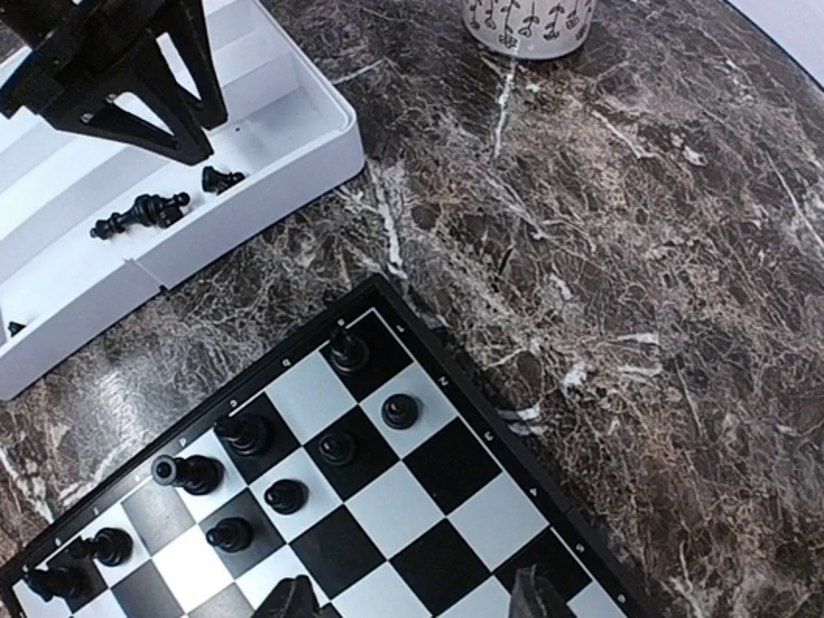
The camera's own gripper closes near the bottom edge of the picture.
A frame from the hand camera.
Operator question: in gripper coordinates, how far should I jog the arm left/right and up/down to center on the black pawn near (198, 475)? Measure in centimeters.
left by 9.5, then down by 6.4
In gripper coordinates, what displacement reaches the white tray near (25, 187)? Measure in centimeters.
left by 28.0, then up by 5.0, then forward by 26.0
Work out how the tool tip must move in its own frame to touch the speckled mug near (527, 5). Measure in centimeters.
right by 6.6, then up by 14.4, then forward by 25.8
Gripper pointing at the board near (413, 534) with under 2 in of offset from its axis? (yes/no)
no
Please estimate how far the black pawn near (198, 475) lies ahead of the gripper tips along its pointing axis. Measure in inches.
4.3
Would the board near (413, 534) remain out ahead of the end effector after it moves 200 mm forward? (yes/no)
no
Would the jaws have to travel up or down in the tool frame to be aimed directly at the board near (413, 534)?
down
